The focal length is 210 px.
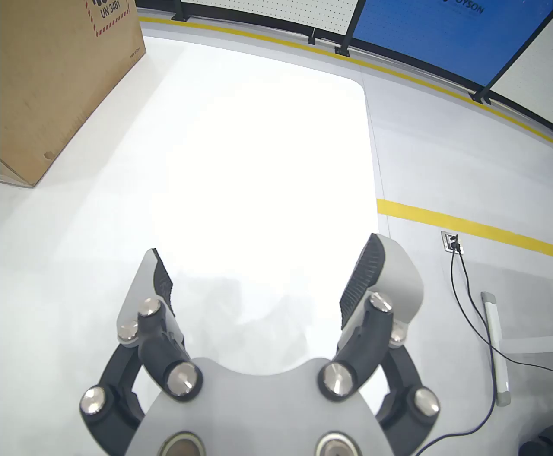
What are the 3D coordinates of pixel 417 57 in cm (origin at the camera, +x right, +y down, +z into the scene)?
(137.9, -166.3, 186.2)

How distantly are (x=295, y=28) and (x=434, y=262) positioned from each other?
2239 mm

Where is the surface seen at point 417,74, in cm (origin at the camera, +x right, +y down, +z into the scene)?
(143.0, -154.0, 194.4)

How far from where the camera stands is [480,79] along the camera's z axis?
1.91 metres

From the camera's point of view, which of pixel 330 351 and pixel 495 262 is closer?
pixel 330 351

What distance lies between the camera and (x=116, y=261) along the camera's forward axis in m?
0.20

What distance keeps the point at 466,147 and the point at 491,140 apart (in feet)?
1.40

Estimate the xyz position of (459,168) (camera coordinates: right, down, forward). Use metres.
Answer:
(1.310, -0.423, 1.408)

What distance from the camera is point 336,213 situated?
0.26 m

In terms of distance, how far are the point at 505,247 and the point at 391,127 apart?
40.69 inches

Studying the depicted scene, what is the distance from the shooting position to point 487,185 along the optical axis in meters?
1.38

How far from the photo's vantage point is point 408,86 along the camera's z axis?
5.898ft

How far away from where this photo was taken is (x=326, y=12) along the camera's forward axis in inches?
65.38

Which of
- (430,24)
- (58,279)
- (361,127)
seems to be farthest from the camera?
(430,24)

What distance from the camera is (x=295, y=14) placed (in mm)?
1691

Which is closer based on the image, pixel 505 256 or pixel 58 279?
pixel 58 279

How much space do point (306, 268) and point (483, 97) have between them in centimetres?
319.0

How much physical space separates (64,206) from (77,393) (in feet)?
0.59

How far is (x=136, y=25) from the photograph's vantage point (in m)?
0.28

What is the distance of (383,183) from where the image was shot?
4.012 ft

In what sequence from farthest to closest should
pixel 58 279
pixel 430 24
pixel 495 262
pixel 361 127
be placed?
pixel 430 24 > pixel 495 262 > pixel 361 127 > pixel 58 279

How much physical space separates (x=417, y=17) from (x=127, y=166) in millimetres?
2611

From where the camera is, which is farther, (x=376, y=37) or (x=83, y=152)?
(x=376, y=37)
